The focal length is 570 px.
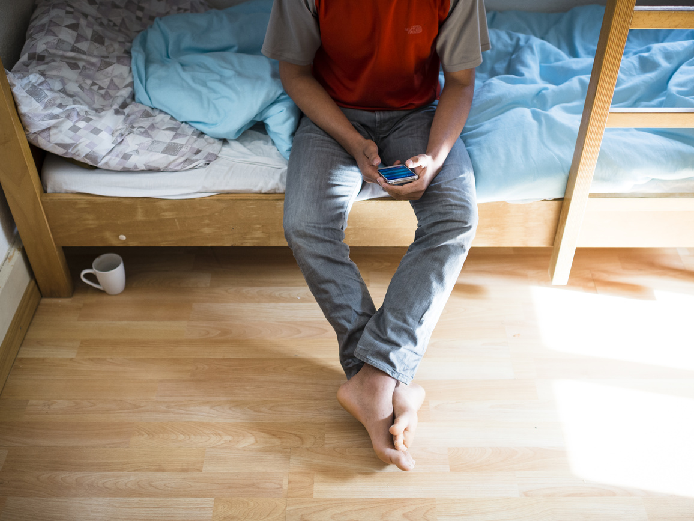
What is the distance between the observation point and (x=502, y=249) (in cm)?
175

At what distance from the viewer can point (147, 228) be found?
1516 mm

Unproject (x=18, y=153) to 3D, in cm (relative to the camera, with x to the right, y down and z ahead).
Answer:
(-78, -26, 137)

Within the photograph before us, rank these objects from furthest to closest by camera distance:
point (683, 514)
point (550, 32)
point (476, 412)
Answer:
point (550, 32) > point (476, 412) > point (683, 514)

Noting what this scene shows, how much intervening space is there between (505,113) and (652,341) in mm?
705

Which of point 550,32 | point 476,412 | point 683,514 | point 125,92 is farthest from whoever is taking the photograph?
point 550,32

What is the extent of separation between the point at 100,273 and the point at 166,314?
210mm

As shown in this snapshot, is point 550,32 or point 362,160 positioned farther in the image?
point 550,32

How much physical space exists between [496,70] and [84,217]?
1.26m

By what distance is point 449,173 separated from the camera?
1333 mm

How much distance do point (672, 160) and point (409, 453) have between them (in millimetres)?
945

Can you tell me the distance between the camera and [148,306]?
1591 millimetres

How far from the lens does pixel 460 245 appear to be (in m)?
1.25

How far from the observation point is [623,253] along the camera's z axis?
5.60 ft

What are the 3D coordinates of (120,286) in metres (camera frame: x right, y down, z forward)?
(-0.64, 0.07, 1.62)

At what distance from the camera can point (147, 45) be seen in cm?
168

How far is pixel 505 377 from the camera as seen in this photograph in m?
1.36

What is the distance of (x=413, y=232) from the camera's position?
1492mm

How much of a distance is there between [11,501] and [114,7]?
137 centimetres

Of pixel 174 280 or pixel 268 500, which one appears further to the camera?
pixel 174 280

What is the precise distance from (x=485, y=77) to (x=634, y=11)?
0.62 metres

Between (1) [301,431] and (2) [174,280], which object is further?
(2) [174,280]

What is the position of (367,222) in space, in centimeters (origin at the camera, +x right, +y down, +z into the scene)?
(5, -10, 147)
